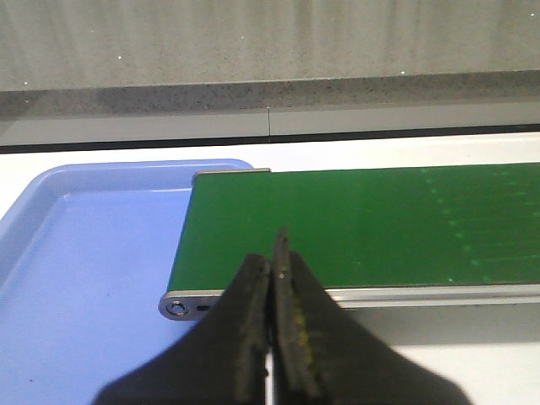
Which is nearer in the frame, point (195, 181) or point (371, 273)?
point (371, 273)

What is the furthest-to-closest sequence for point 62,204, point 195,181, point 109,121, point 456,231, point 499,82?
point 109,121, point 499,82, point 62,204, point 195,181, point 456,231

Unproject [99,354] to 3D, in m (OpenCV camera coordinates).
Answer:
(-0.137, 0.138, 0.336)

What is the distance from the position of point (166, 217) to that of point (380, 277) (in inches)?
10.28

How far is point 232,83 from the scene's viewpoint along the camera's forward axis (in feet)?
1.79

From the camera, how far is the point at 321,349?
7.0 centimetres

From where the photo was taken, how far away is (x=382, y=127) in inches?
23.09

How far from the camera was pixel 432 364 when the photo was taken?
323 millimetres

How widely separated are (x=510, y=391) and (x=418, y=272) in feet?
0.35

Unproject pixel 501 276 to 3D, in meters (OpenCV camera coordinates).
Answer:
(0.167, 0.067, 0.302)

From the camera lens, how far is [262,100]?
562mm

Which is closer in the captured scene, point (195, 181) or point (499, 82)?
point (195, 181)

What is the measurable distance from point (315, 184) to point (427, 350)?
0.556 ft

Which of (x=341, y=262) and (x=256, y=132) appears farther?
(x=256, y=132)

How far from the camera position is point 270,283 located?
0.11 meters

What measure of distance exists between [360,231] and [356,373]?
28.9 centimetres

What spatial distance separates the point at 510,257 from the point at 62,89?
0.54 m

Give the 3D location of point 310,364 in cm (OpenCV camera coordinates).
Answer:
(0.6, 2.9, 6.7)

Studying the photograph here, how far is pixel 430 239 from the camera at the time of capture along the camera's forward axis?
0.33 m

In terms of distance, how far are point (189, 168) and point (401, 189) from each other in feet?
0.81

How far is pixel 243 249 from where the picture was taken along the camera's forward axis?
0.34 meters

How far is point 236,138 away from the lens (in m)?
0.60

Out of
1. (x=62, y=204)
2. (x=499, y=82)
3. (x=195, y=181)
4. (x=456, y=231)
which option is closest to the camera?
(x=456, y=231)
